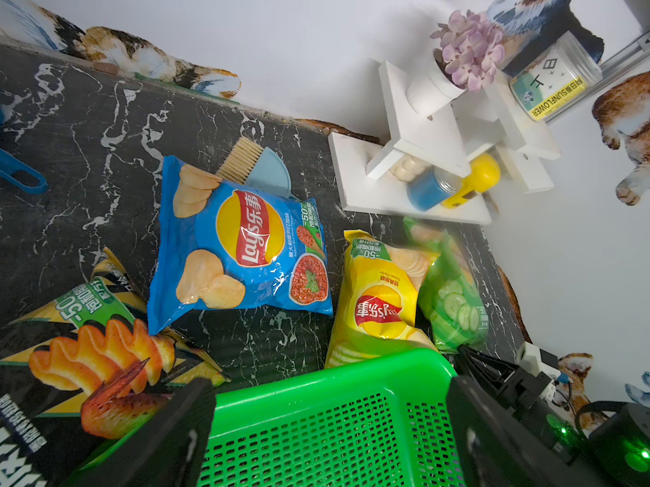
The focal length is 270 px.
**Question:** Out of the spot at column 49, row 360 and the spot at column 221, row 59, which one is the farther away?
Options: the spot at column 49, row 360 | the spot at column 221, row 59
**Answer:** the spot at column 221, row 59

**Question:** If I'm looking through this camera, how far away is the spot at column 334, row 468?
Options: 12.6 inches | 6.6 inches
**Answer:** 12.6 inches

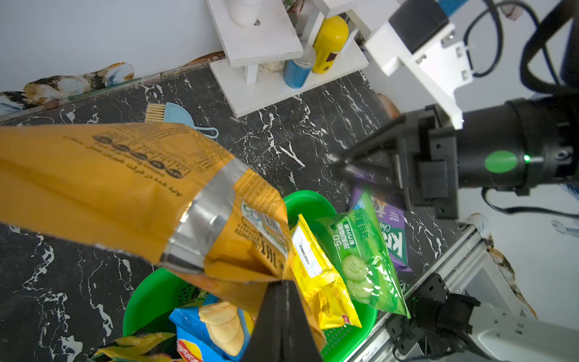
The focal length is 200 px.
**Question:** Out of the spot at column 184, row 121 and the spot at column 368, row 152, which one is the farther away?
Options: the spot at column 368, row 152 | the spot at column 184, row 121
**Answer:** the spot at column 184, row 121

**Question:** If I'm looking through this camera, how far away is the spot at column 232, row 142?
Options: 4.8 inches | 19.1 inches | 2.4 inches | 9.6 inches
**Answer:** 19.1 inches

